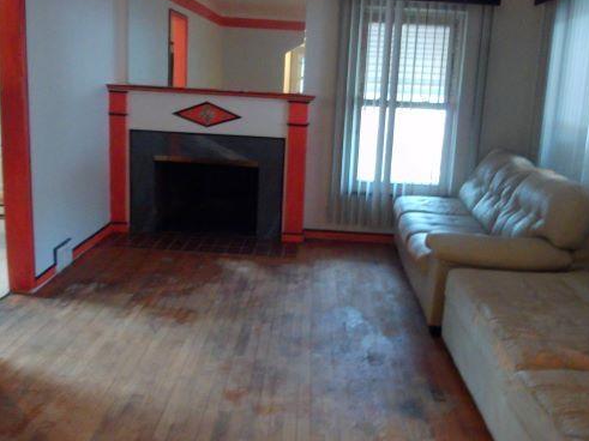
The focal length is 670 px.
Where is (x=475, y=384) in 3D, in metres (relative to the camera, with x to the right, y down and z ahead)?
(0.75, 0.68, 2.75)

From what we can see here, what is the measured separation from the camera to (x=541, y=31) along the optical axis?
5169mm

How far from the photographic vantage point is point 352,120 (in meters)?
5.34

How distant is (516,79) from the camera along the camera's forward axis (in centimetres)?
531

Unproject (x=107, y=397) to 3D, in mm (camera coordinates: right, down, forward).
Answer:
(-765, 724, 2738)

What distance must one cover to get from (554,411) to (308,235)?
377 cm

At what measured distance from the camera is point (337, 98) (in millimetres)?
5302

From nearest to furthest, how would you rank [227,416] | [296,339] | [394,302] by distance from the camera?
[227,416]
[296,339]
[394,302]

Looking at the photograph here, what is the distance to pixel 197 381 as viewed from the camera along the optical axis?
2912 mm

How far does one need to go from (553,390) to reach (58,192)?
10.7 feet

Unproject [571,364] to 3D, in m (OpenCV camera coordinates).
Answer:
(0.94, 0.49, 2.24)

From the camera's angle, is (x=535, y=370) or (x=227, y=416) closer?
(x=535, y=370)

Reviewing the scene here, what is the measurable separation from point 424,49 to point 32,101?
9.62 feet

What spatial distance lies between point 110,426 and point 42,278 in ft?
5.87

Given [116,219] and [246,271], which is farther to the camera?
[116,219]

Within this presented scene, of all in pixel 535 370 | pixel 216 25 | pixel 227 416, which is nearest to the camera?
pixel 535 370

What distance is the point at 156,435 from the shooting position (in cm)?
247

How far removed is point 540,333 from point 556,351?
16 centimetres

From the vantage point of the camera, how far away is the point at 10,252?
3.88 metres

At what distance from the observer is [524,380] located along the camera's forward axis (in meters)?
2.15

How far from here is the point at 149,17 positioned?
19.6 ft

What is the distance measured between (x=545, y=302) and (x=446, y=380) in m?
0.56

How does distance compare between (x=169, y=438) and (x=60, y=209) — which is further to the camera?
(x=60, y=209)
